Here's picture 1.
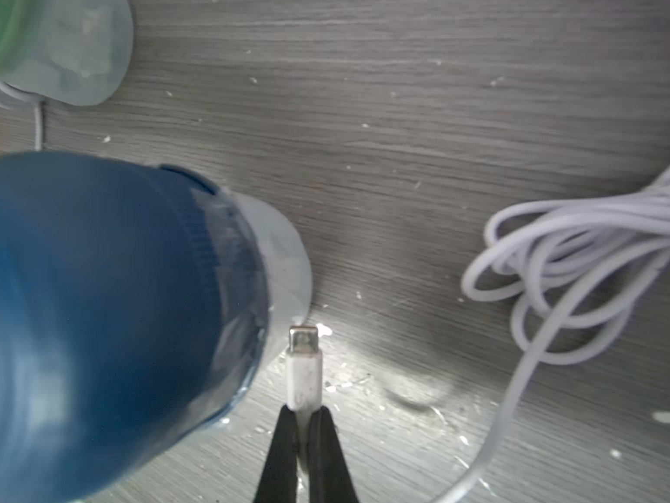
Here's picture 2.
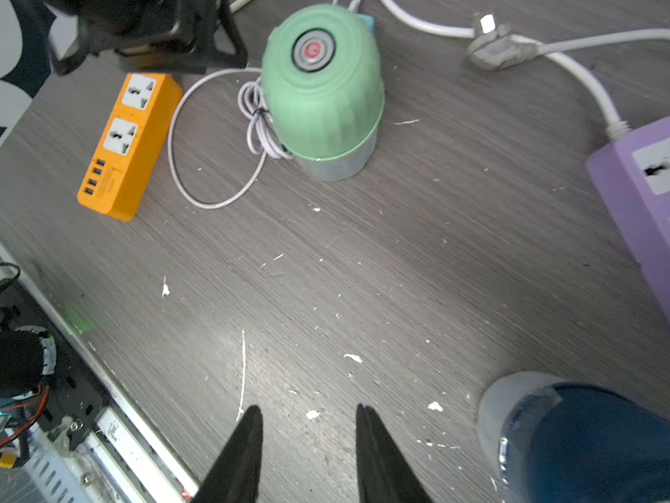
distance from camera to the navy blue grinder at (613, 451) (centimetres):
14.0
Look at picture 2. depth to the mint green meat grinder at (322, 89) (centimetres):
18.0
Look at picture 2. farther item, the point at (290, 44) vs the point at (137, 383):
point at (137, 383)
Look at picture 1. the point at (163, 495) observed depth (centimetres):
19.1
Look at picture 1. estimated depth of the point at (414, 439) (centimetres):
13.9
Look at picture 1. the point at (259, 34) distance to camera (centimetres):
15.6
